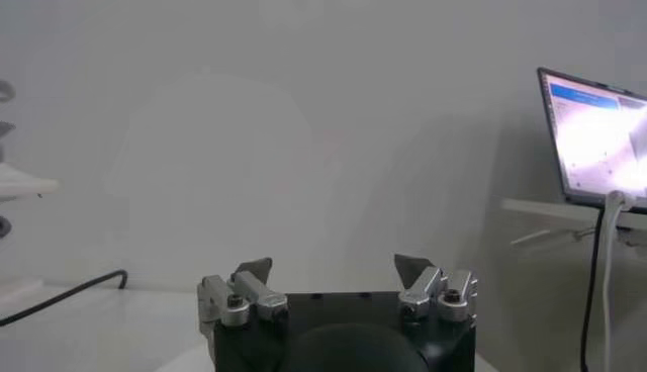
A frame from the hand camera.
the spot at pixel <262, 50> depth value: 0.54 metres
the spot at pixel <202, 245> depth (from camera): 0.55 metres
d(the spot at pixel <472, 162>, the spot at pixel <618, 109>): 0.28 metres
